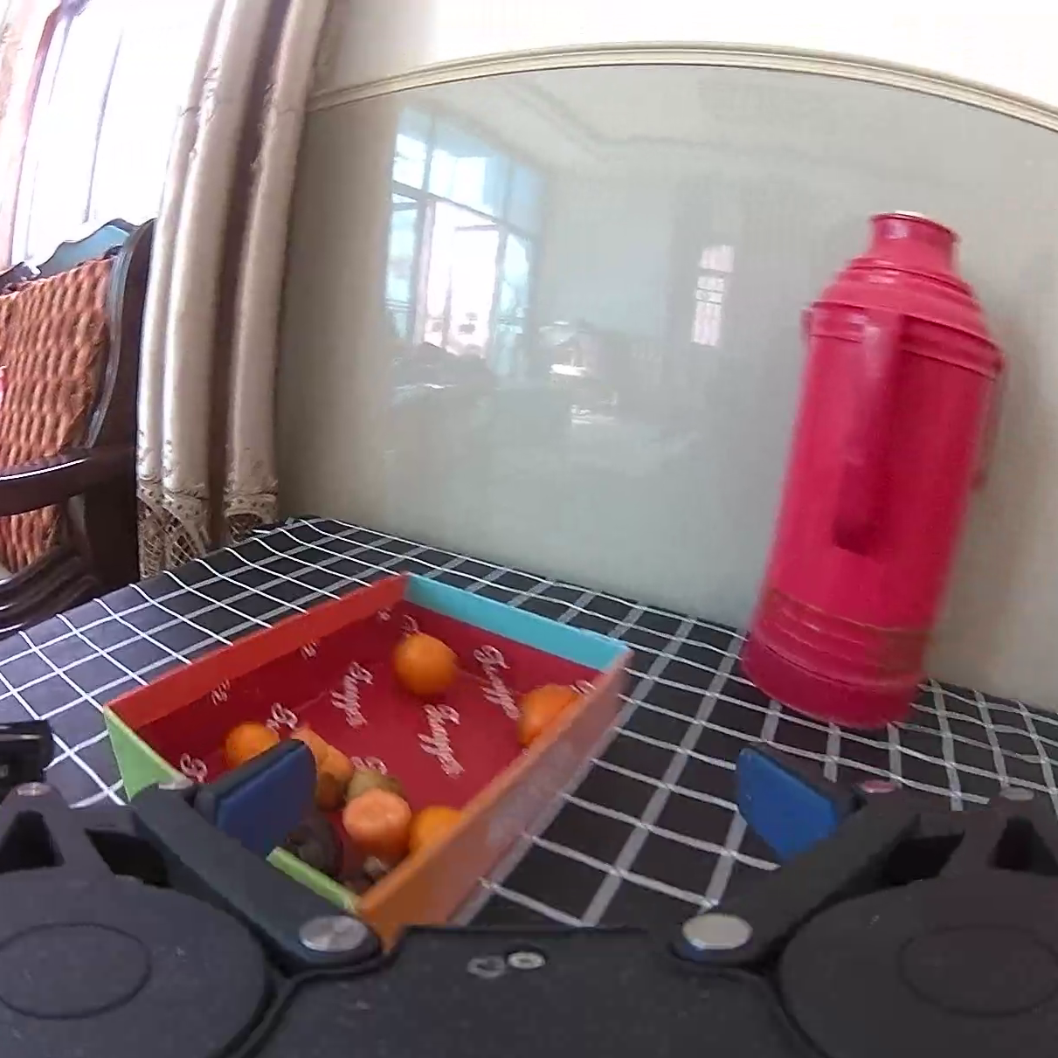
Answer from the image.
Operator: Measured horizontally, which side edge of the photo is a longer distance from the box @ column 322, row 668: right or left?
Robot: Right
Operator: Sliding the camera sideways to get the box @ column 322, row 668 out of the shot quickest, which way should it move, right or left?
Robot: Right
